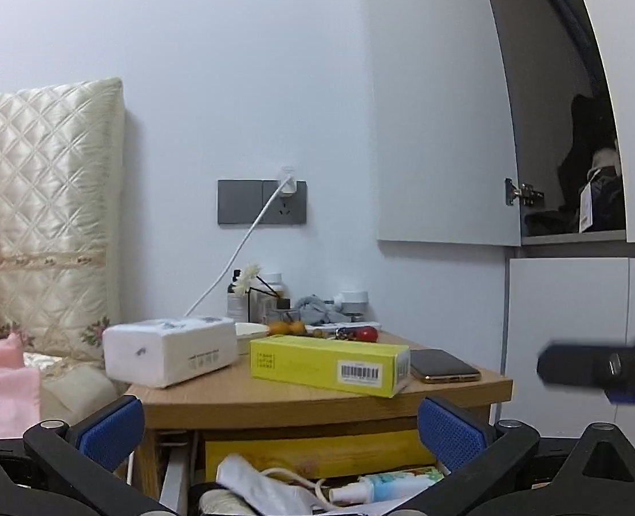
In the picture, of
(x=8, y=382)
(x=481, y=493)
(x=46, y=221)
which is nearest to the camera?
(x=481, y=493)

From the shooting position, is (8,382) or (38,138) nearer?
(8,382)

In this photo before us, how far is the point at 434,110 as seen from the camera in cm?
86.2

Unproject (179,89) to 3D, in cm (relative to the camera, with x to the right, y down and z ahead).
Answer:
(-26.8, -34.2, 77.3)

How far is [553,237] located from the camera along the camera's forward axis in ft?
2.573

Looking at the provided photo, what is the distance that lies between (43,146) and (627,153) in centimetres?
97.4

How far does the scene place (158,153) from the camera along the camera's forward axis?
765 mm

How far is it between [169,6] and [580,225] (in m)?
0.970

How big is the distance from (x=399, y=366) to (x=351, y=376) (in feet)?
0.149

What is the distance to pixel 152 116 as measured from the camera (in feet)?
2.499

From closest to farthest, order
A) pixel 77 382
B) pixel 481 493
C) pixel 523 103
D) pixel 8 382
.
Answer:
pixel 481 493 < pixel 8 382 < pixel 77 382 < pixel 523 103

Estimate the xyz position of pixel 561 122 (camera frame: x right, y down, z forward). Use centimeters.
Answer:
(62.9, -35.6, 93.0)

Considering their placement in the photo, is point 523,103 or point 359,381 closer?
point 359,381

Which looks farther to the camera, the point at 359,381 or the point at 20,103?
the point at 20,103

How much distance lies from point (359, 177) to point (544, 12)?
0.792m

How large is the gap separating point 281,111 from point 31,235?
1.714ft

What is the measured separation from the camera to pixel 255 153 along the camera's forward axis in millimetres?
806

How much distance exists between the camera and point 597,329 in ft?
2.061

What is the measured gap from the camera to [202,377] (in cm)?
42.8

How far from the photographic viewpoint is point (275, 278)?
0.777 metres

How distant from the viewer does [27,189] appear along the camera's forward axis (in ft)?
1.928

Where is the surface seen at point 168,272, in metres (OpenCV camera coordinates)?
(-0.278, 0.025, 0.765)

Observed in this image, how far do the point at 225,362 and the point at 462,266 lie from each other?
609mm
